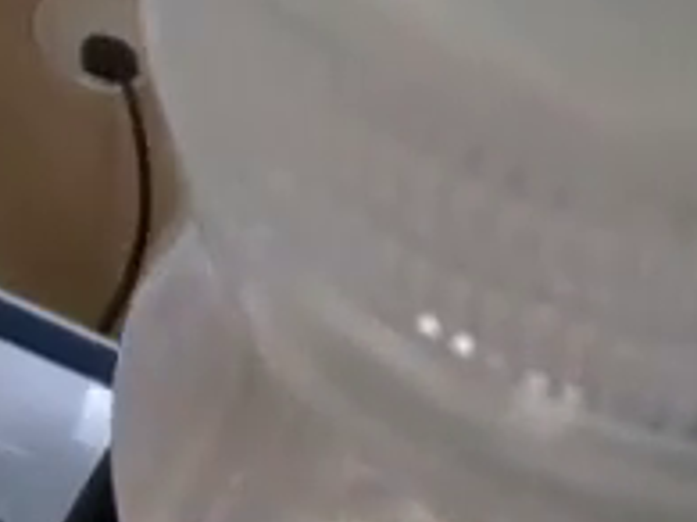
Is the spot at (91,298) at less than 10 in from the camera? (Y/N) N.
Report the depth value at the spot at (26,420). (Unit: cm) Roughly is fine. Approx. 35 cm.
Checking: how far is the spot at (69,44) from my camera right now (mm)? Approx. 534 mm.
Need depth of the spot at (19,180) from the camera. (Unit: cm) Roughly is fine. Approx. 48 cm.
